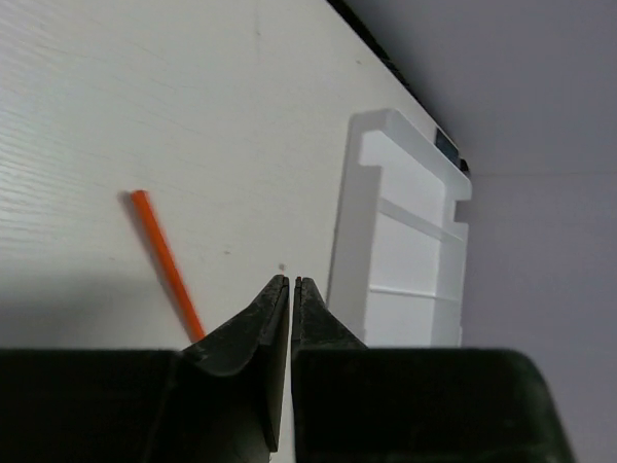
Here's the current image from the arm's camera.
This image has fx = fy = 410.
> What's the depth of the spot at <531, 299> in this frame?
59.8 centimeters
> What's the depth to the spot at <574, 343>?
55.6 centimeters
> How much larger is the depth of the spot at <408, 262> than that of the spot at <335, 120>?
12.0 centimeters
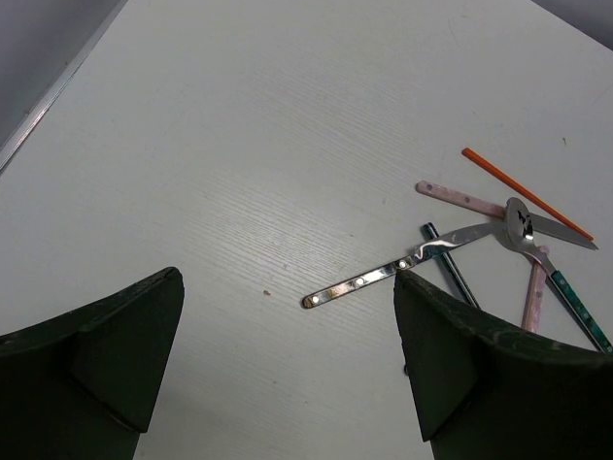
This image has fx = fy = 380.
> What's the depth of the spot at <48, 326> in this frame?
8.7 centimeters
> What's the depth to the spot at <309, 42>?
41.7 centimeters
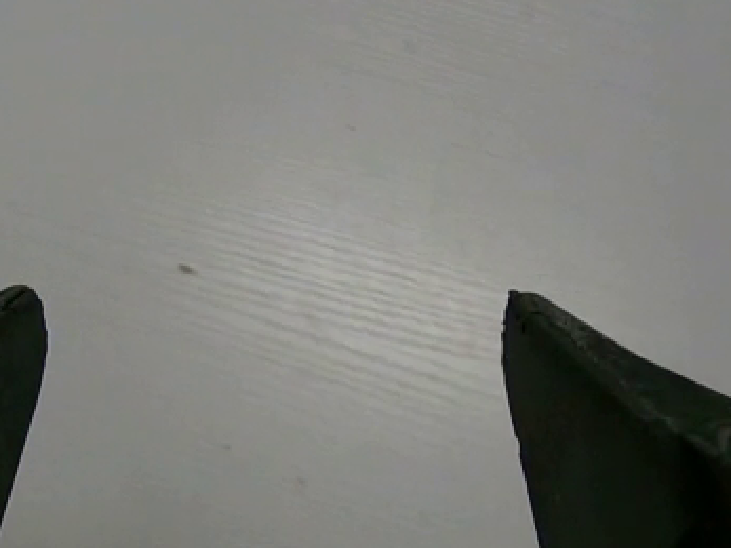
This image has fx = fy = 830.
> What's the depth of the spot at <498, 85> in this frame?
39.8 centimeters
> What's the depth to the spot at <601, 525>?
10.6 centimeters
